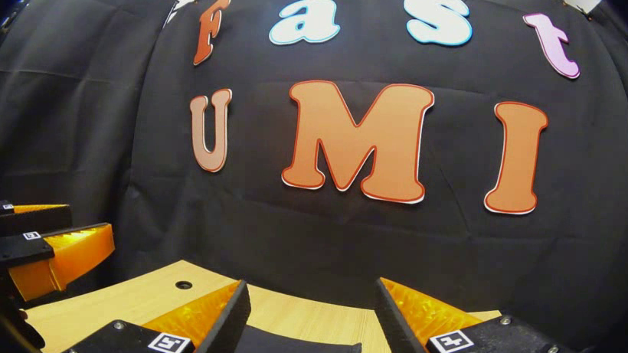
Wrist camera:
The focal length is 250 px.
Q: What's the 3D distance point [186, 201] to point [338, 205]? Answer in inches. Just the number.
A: 21.4
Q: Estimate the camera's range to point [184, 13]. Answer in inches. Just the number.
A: 27.5
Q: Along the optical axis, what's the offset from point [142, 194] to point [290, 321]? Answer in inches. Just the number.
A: -10.0
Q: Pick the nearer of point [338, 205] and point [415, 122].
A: point [415, 122]
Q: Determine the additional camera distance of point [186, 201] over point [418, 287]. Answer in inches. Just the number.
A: 9.4
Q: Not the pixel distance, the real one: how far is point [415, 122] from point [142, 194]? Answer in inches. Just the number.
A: 37.3
